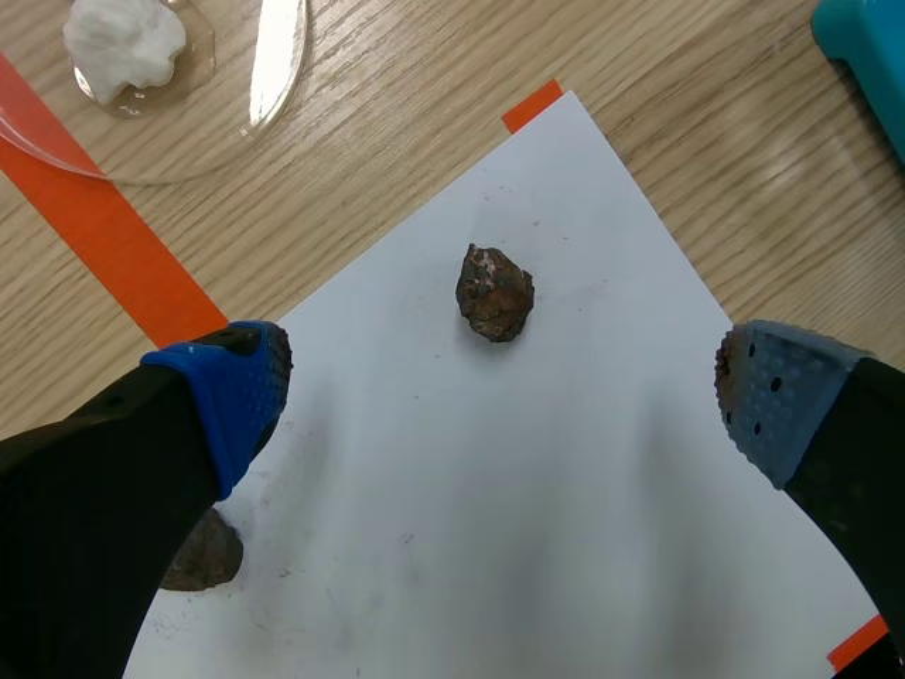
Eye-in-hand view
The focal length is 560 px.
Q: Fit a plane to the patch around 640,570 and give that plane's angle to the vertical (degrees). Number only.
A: 90
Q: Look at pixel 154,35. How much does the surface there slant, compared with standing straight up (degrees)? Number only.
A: 58
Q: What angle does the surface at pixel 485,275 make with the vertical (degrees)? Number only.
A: 61
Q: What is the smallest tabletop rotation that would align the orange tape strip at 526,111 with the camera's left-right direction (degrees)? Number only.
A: 37
